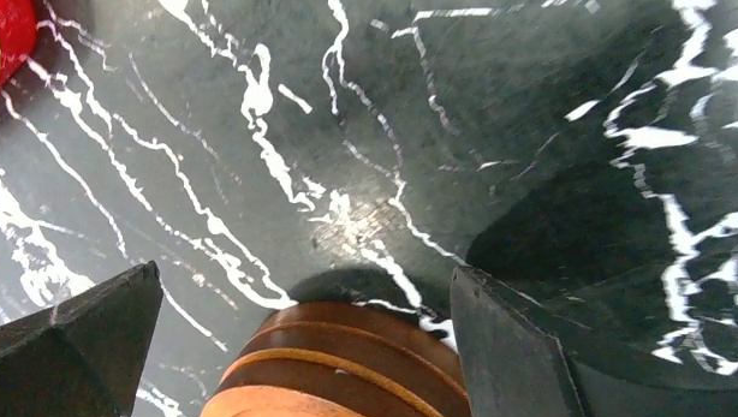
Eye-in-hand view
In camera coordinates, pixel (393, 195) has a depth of 15.2 centimeters.
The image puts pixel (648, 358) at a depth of 14.8 centimeters.
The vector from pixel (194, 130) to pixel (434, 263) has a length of 8.8 centimeters.
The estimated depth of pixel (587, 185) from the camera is 13.1 centimeters.
